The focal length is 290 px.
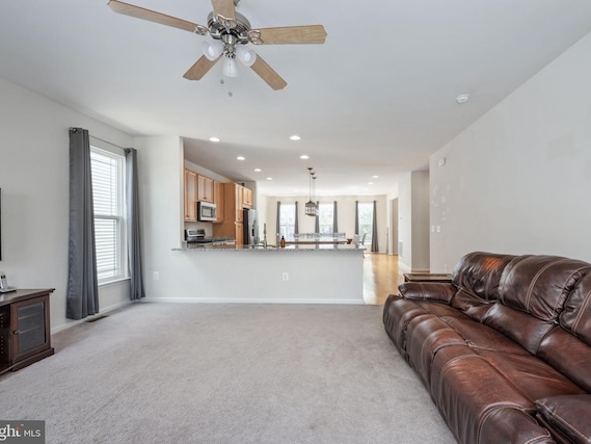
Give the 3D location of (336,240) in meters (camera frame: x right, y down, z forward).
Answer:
(1.26, 0.57, 8.95)

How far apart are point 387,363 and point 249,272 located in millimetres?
2702

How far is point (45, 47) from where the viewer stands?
91.2 inches

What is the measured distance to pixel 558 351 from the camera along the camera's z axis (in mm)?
1536

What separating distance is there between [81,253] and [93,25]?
2.53 meters

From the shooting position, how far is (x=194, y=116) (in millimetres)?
3713

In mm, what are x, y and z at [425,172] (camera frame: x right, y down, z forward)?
(3233, -1238, 7167)

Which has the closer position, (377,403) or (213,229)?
(377,403)

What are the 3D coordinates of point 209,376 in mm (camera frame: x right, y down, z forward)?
(-682, 1233, 2364)

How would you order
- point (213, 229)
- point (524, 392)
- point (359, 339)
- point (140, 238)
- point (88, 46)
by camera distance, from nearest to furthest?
1. point (524, 392)
2. point (88, 46)
3. point (359, 339)
4. point (140, 238)
5. point (213, 229)

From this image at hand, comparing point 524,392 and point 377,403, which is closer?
point 524,392

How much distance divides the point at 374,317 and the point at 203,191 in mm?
4229

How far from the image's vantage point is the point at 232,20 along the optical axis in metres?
1.59

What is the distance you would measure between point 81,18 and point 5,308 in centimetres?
233

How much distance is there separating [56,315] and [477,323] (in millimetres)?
4313

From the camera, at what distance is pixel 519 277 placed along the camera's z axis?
6.74 feet

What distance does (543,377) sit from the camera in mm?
1408

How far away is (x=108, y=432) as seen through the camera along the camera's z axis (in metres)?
1.75

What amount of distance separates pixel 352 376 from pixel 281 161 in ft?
15.3

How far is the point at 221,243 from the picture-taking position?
6.59 m

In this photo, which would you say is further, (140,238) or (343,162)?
(343,162)

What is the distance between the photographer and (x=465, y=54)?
230cm

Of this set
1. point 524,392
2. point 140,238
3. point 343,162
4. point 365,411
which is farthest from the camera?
point 343,162
